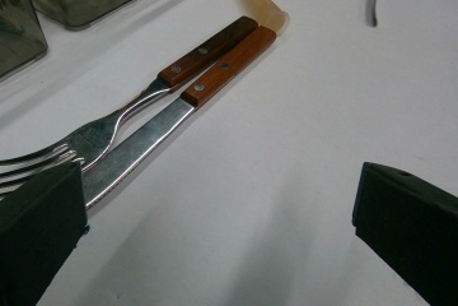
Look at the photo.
Compare the handle @ (229,66) with the fork: which one is closer to the camera?
=> fork
How wide does the hand have to open to take the handle @ (229,66) in millimeters?
=> 14
